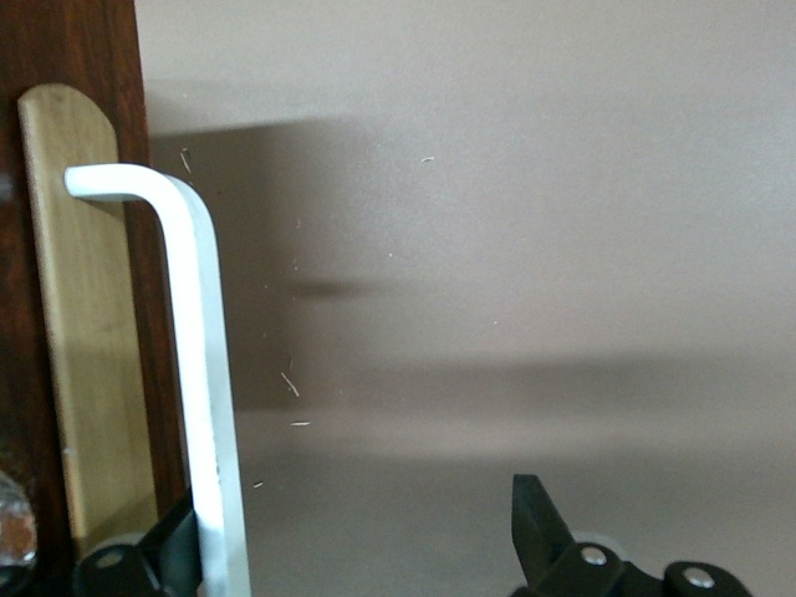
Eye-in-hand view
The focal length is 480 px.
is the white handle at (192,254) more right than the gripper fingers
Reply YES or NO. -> NO
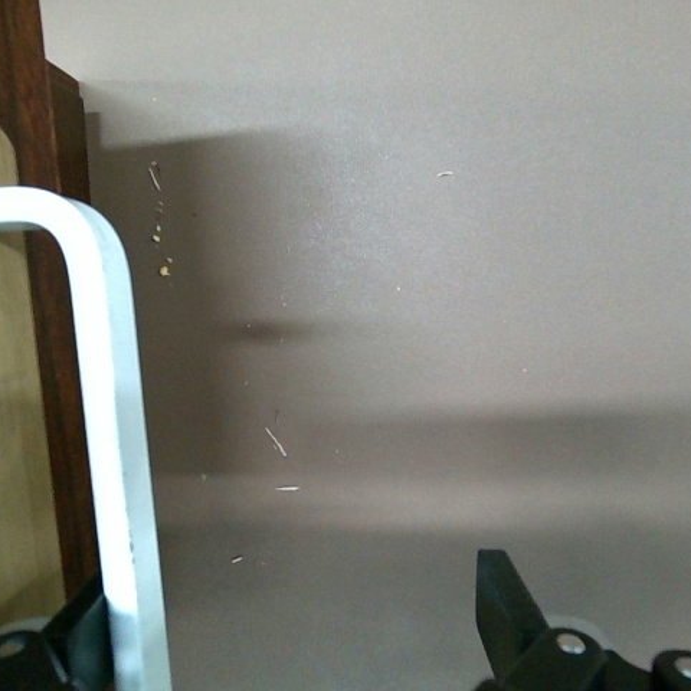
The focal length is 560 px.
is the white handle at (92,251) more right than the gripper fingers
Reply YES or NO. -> NO
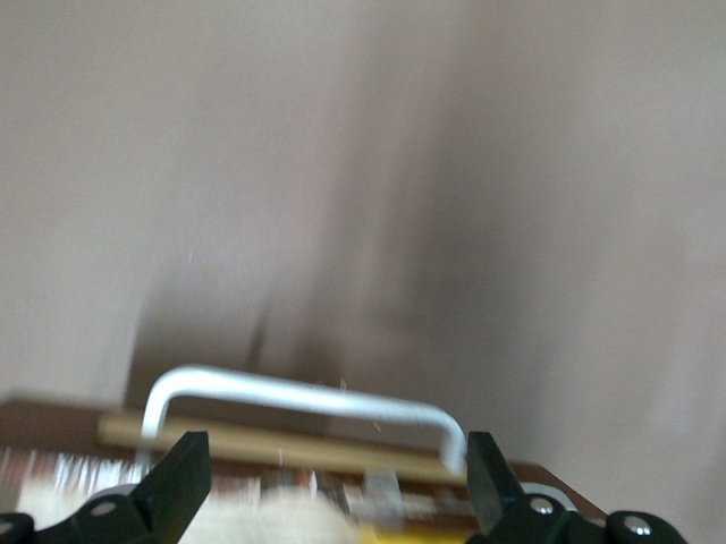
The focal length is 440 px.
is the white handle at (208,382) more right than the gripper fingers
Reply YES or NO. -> NO
